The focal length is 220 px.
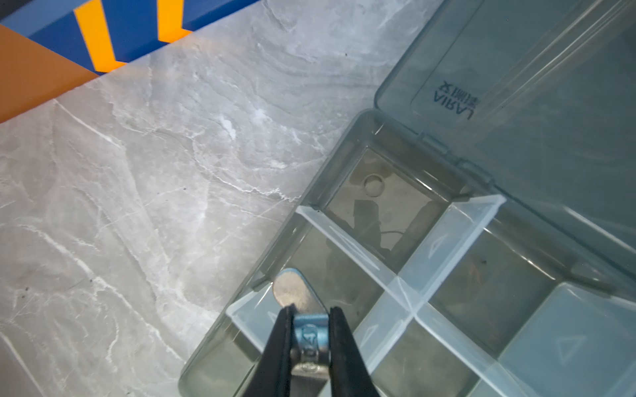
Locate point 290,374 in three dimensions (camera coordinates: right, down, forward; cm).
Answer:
(-0.6, 4.6, 6.0)

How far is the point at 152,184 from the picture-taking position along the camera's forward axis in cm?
21.3

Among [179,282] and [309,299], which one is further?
[179,282]

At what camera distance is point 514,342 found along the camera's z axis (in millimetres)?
138

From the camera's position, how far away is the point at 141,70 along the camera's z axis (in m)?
0.226

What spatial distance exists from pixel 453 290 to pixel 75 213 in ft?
1.165

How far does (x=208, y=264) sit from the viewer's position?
19.4cm

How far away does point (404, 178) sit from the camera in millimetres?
159

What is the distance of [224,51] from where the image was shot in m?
0.205

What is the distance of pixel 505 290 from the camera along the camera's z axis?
0.141 metres

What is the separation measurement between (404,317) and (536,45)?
0.183m

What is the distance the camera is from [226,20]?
0.207 meters

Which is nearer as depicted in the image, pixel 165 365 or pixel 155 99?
pixel 165 365

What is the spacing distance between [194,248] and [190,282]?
0.089 ft

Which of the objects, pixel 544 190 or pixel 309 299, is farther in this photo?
pixel 544 190

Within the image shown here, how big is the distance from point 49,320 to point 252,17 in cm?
35.3

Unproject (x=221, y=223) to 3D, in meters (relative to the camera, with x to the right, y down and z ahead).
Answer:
(-0.078, 0.025, 0.193)
